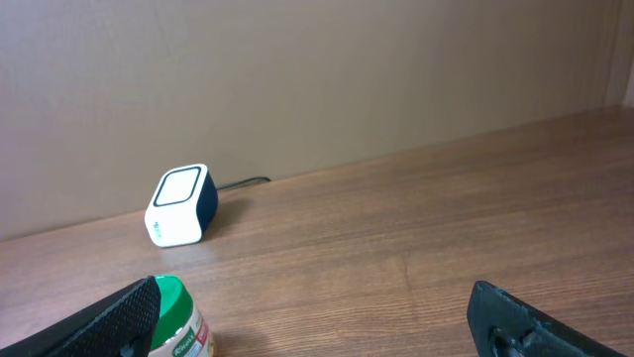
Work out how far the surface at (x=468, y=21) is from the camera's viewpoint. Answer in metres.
Roughly 0.530 metres.

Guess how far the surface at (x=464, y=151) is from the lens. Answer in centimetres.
Depth: 57.3 centimetres.

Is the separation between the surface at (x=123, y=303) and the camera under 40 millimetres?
No.

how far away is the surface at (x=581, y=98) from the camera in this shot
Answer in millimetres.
It's 591 millimetres away.

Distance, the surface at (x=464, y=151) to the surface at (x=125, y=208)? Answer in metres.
Looks like 0.692 metres.

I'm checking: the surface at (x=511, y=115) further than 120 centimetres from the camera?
No.

